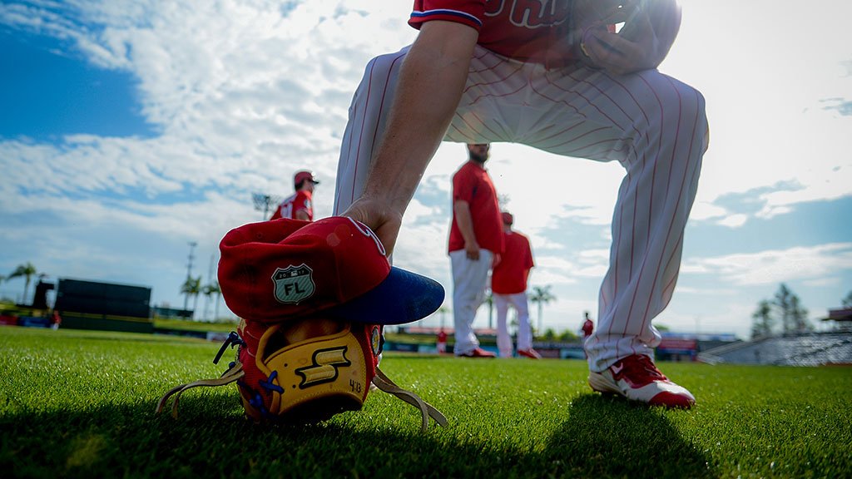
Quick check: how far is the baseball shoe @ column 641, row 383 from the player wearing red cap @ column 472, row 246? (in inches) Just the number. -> 116.6
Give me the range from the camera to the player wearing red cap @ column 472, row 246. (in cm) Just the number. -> 424.8
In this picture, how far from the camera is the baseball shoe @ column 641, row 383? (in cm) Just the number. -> 130.0
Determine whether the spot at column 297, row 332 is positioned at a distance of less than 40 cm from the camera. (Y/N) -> N
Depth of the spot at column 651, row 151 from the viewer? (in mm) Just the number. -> 1393
